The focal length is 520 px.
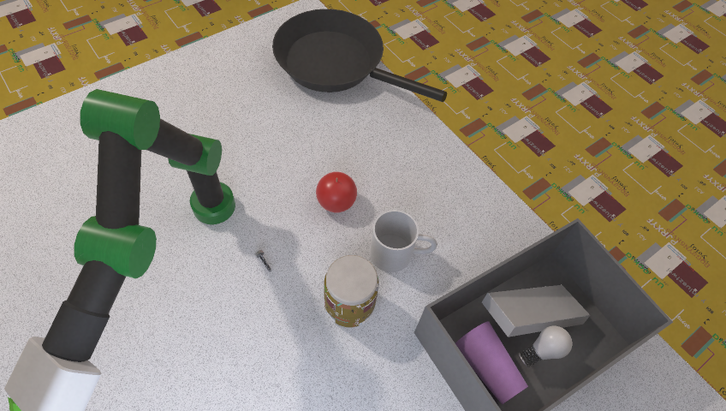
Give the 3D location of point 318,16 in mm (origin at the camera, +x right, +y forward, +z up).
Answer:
(-101, 1196, 432)

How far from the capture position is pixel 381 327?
2.792 feet

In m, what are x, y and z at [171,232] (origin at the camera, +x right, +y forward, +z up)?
(-0.338, 0.921, -0.048)

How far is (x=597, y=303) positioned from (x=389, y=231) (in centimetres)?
37.1

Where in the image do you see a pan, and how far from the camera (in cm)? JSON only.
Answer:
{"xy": [336, 53], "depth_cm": 117.6}

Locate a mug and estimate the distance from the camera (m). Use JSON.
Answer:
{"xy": [396, 235], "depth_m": 0.938}

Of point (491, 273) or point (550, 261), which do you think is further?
point (550, 261)

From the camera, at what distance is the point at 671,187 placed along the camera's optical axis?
72.38 inches

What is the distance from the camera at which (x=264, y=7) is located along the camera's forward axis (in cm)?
222.5

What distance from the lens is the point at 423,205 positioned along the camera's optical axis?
3.214ft

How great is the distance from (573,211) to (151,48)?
169.5 centimetres

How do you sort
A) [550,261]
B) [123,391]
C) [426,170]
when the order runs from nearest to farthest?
[123,391] < [550,261] < [426,170]

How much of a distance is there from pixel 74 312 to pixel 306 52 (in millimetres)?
796

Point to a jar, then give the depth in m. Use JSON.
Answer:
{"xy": [350, 290], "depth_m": 0.767}

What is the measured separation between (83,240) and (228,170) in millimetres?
458

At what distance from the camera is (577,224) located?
2.762 feet

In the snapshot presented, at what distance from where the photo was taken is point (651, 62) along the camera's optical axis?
218.0 centimetres

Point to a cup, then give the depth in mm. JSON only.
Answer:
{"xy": [491, 362], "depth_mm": 767}

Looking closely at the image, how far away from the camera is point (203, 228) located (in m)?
0.93

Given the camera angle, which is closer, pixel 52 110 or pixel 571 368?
pixel 571 368

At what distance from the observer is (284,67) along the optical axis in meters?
1.11
